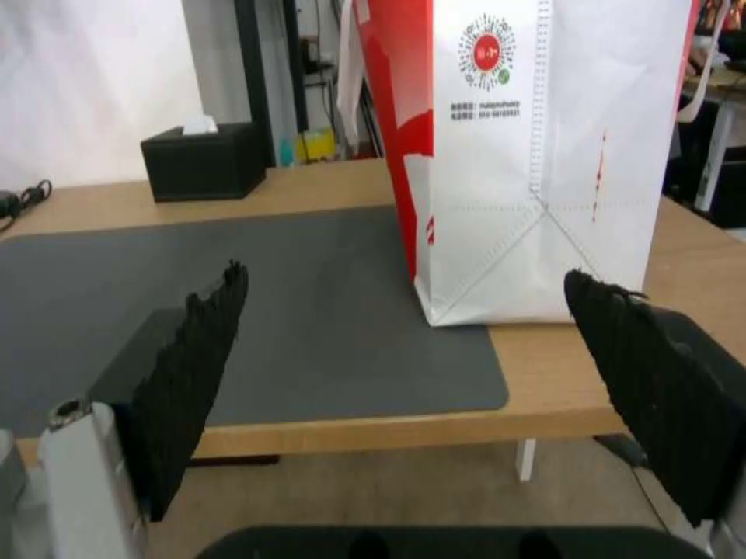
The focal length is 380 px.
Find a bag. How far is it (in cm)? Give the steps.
Location: (528, 155)
Edges: (388, 163), (665, 163)
Span in the image = 665 - 388 = 277 px
Real span ≈ 25.5 cm
Depth = focal length * real span / span in the image = 380 * 25.5 / 277 = 35.0 cm
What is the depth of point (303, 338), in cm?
41.7
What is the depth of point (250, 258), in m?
0.559
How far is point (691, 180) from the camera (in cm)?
155.6
